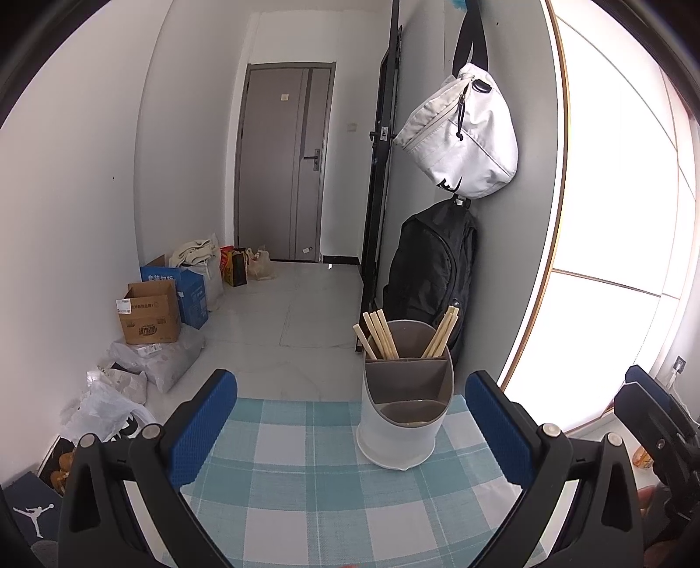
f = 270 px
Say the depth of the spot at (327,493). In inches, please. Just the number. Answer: 10.2
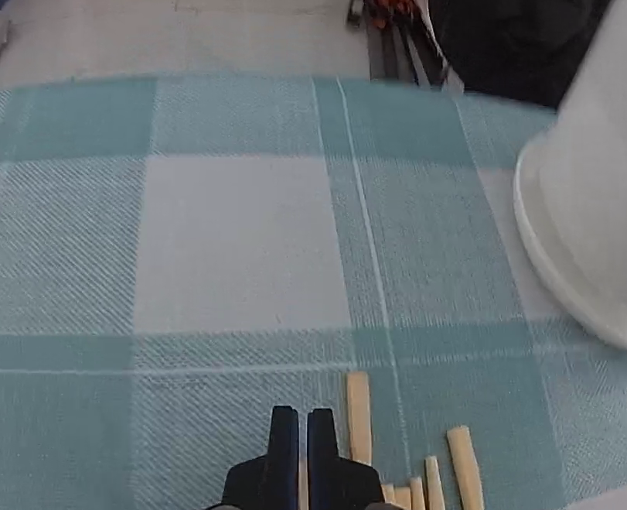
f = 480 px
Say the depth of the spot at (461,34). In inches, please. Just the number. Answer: 17.4
